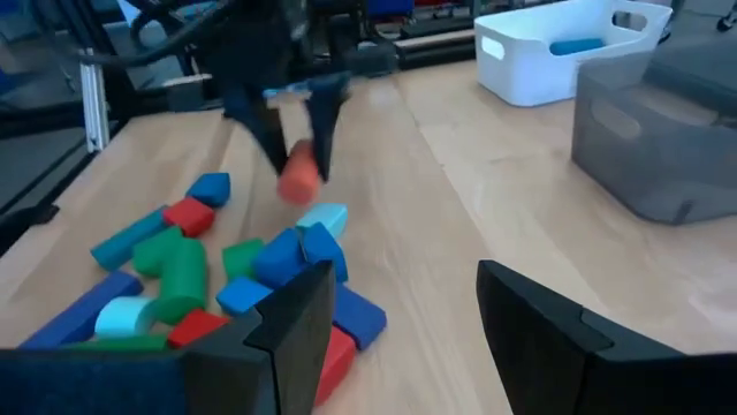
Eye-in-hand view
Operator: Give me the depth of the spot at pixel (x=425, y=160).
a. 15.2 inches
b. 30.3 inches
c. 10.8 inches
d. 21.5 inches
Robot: a
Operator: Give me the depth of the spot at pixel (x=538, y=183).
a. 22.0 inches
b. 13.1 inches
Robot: b
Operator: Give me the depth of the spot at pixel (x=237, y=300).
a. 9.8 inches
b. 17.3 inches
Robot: a
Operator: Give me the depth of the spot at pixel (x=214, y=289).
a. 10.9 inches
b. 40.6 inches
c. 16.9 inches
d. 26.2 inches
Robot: a
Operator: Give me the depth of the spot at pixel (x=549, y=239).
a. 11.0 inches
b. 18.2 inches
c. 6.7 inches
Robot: a
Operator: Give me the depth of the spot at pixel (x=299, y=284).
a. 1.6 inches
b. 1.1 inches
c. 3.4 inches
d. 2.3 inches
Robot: c
